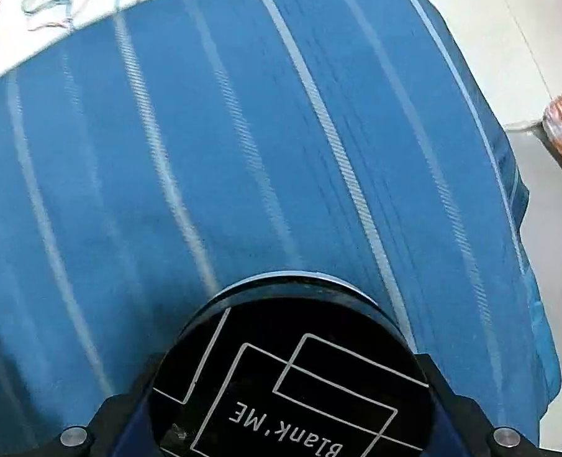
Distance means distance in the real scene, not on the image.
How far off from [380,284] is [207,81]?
10.9 centimetres

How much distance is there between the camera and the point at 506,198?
147 millimetres

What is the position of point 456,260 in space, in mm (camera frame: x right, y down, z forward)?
(71, 12, 144)

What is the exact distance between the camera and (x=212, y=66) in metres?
0.15

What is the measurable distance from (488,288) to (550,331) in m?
0.39

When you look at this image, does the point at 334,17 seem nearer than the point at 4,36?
Yes

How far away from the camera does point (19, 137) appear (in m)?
0.15

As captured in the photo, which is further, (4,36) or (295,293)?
(4,36)

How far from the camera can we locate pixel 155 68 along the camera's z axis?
0.15m

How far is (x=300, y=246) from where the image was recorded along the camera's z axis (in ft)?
0.48

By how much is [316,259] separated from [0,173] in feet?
0.53

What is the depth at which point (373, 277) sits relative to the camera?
5.72 inches

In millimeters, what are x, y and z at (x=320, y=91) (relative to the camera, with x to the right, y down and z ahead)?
(16, -56, 149)

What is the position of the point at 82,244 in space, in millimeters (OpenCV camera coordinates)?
(-87, 6, 151)

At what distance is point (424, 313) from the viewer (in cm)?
14.4

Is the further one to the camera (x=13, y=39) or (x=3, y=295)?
(x=13, y=39)

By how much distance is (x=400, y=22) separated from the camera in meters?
0.15

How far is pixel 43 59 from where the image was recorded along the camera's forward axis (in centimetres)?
15.5

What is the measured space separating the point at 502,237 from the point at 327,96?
9.4cm

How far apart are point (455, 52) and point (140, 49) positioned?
0.475 ft

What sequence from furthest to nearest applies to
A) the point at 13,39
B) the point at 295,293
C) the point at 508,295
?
the point at 13,39 > the point at 508,295 > the point at 295,293

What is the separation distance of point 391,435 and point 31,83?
8.44 inches

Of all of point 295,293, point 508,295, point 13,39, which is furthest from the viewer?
point 13,39
